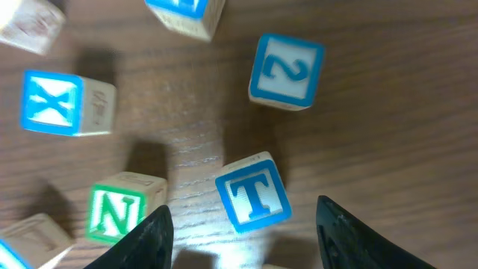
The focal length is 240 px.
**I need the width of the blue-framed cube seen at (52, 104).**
31 millimeters

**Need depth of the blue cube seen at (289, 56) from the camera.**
114 millimeters

